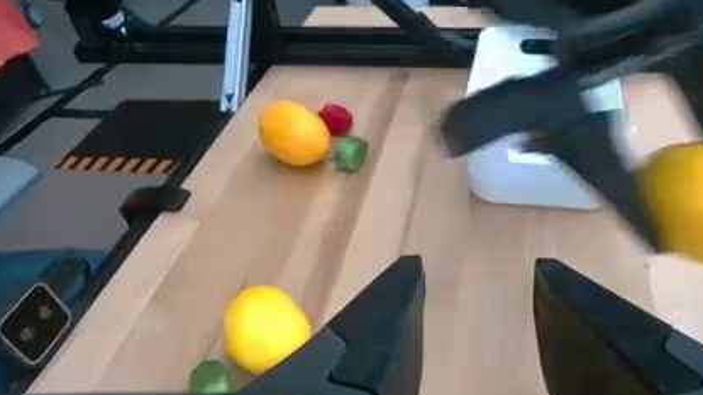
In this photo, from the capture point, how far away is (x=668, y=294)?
1.210 ft

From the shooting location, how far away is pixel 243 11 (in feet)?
2.17

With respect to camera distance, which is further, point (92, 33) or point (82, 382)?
point (92, 33)

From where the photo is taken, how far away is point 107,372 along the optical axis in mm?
403

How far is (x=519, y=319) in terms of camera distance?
1.236 ft

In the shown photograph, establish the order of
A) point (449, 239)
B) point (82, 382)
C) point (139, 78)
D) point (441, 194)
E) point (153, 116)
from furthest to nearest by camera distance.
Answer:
point (139, 78)
point (153, 116)
point (441, 194)
point (449, 239)
point (82, 382)

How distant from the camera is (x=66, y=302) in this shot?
441mm

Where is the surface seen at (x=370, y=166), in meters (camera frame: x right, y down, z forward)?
(0.020, -0.030, 0.537)

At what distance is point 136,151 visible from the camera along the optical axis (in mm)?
2204

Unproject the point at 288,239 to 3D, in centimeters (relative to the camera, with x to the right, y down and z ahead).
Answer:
(-5.1, 3.5, 47.5)

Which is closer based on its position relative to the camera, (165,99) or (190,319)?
(190,319)

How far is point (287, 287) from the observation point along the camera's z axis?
435 millimetres

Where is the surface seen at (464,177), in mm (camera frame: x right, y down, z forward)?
(107, -19, 504)

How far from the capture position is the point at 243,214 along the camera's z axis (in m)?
0.51

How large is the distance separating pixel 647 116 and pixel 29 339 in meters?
0.57

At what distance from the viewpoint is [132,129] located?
2335mm

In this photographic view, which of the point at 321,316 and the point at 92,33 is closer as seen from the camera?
the point at 321,316

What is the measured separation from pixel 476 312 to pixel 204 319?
201 mm

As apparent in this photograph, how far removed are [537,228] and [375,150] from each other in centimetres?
19.0

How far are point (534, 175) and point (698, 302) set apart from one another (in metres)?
0.15

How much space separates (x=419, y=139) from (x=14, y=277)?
0.49m

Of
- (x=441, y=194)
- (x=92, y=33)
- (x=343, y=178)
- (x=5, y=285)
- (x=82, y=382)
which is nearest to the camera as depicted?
(x=82, y=382)
